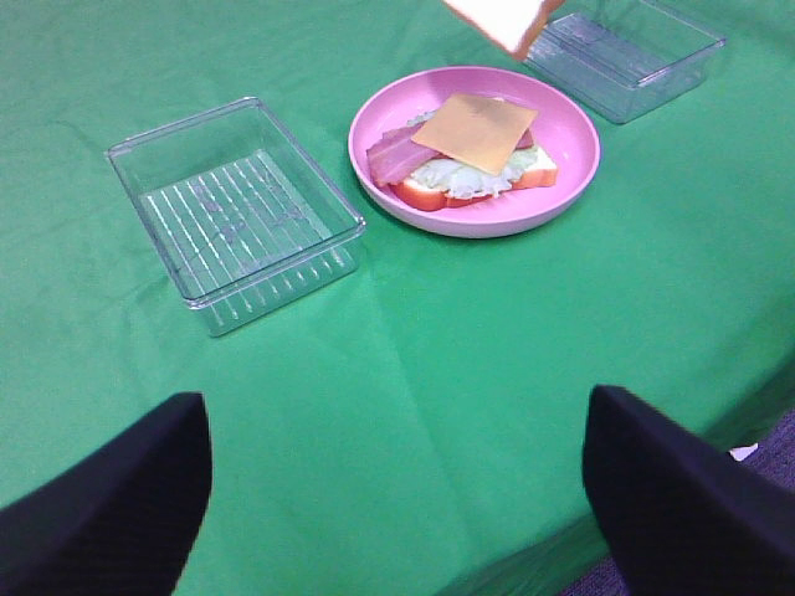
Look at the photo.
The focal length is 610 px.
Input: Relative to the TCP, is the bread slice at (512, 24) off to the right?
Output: Yes.
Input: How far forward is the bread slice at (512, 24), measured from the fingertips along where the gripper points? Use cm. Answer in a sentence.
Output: Moving straight along its axis, the tool tip reaches the level of the bread slice at (512, 24) after 34.1 cm.
